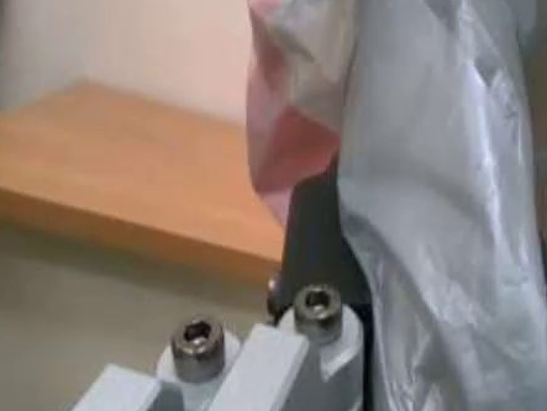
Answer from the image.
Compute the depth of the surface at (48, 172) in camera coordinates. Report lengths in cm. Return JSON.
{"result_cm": 36.4}
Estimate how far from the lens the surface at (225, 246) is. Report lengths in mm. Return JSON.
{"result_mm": 325}
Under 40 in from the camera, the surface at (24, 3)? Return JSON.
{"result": true}
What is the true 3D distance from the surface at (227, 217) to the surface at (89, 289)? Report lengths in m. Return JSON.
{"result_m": 0.082}
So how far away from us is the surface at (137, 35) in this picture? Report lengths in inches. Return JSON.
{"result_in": 25.7}
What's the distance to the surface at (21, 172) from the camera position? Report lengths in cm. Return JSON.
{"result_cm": 35.3}
